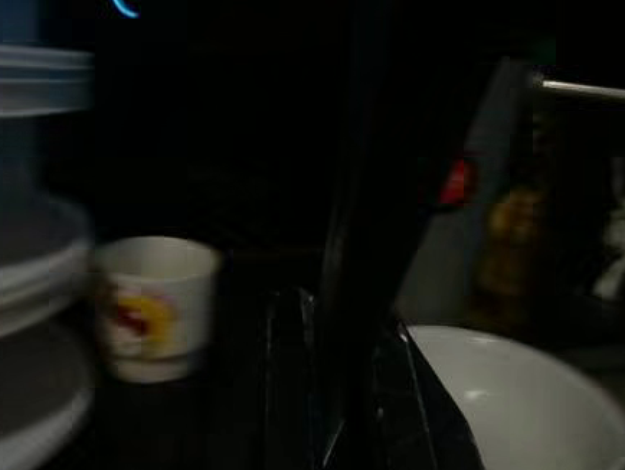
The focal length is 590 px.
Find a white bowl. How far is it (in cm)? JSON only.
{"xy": [553, 436], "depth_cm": 36.4}
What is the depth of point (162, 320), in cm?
39.6
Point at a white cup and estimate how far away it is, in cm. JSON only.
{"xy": [156, 280], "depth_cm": 38.8}
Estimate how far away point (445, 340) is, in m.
0.431
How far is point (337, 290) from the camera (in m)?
0.067
